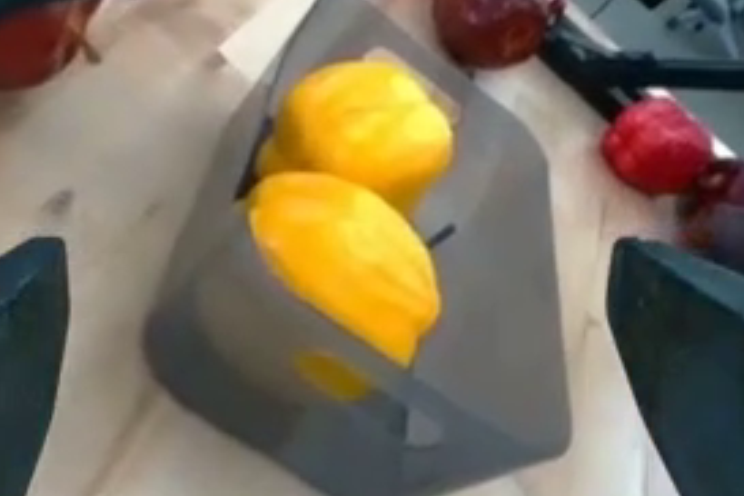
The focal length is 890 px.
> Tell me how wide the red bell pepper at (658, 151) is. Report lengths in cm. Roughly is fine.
8 centimeters.
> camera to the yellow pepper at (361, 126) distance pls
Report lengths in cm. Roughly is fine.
37 centimeters.
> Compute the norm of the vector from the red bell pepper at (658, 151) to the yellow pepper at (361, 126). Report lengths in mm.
397 millimeters.
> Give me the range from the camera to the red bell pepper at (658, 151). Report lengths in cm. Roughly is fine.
67 centimeters.
